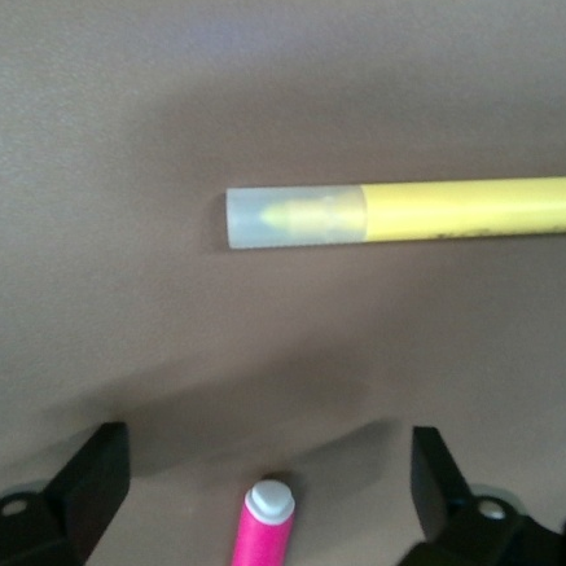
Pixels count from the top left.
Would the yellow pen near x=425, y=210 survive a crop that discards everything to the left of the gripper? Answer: yes
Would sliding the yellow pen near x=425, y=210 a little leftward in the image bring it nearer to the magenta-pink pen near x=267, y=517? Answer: yes
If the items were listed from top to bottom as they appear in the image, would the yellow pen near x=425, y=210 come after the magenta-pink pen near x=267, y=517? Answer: no
